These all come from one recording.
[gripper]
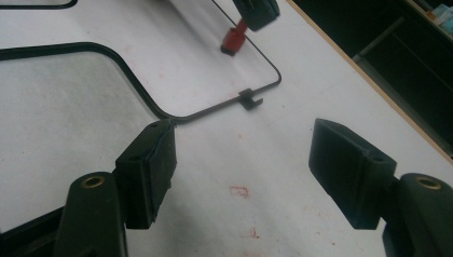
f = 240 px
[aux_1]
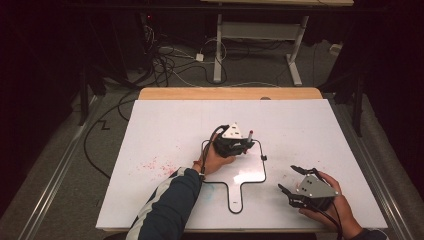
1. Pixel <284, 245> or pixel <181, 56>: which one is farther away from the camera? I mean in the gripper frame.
Pixel <181, 56>
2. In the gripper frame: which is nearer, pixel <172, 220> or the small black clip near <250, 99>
Pixel <172, 220>
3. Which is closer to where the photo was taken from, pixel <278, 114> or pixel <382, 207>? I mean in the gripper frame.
Pixel <382, 207>
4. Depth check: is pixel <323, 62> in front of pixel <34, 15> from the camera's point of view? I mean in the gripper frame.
No
